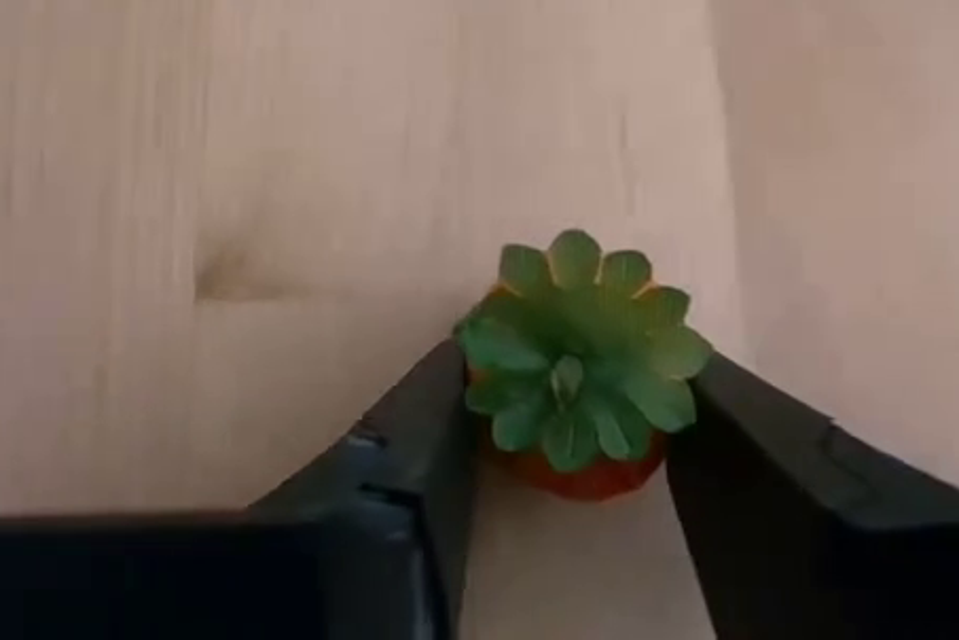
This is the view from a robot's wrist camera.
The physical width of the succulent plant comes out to 28 mm.
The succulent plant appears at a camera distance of 85 mm.
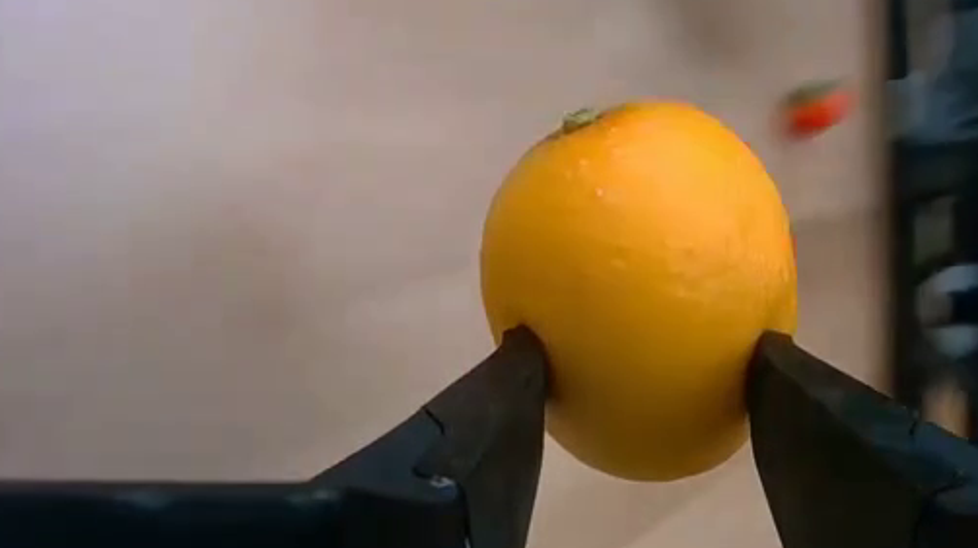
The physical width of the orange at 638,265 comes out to 49 mm.
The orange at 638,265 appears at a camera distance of 87 mm.
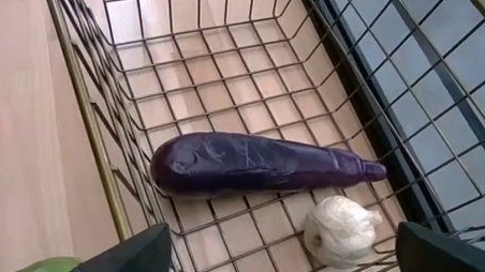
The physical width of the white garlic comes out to 42 mm.
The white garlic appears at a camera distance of 217 mm.
